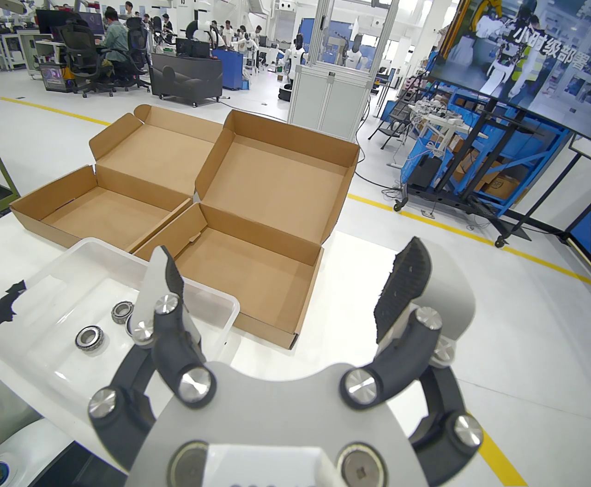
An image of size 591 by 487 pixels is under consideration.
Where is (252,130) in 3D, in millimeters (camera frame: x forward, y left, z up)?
(535, 89, 250)

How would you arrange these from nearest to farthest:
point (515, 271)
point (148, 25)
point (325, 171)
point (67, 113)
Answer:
point (325, 171) < point (515, 271) < point (67, 113) < point (148, 25)

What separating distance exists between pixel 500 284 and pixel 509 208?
3.898ft

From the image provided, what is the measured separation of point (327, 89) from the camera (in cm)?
250.1

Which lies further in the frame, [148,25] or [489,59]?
[148,25]

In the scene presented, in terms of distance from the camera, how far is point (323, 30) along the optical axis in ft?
7.30

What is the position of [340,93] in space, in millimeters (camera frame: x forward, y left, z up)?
(2503, -608, 1619)

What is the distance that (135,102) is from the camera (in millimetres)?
2965

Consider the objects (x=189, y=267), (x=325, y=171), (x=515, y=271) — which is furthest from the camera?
(x=515, y=271)

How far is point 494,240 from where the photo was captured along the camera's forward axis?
1.89 metres

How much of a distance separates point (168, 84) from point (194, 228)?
3.51 meters

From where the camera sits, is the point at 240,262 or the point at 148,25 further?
the point at 148,25

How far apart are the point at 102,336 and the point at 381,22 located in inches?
137.04

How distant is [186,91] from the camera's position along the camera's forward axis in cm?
300.1

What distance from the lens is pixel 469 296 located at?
0.250ft

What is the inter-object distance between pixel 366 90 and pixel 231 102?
7.673 ft

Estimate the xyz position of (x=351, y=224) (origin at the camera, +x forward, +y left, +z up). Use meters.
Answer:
(1.711, -0.484, 0.067)

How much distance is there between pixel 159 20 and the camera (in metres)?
3.26

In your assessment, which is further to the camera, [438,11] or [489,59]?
[438,11]

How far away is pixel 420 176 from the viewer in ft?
6.46

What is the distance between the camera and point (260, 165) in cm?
53.2

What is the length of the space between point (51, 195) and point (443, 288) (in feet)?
2.47

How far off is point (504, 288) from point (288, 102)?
4392 millimetres
